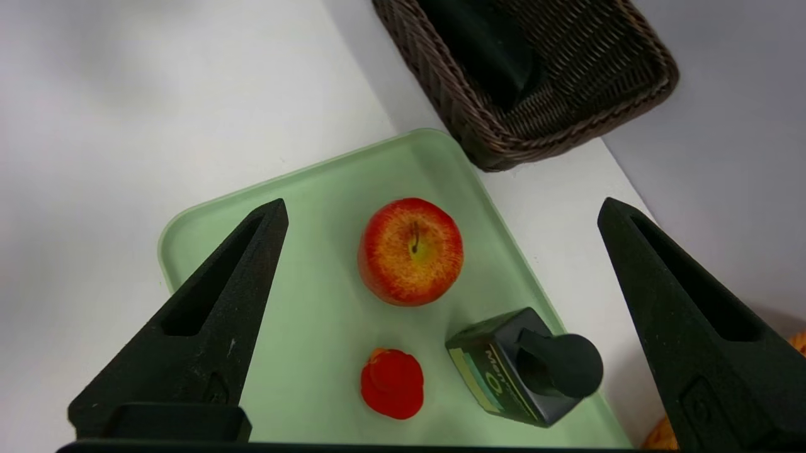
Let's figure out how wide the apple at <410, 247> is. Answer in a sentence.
I'd put it at 7.2 centimetres.
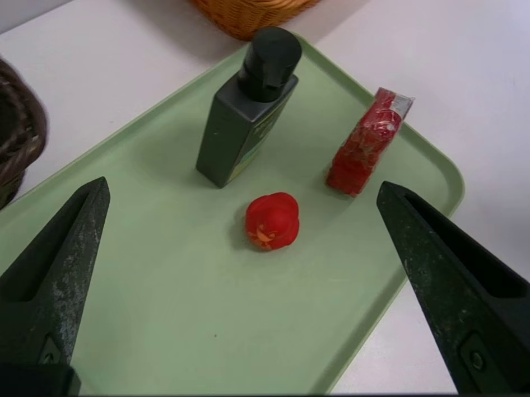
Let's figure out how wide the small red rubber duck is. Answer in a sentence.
I'd put it at 4.4 centimetres.
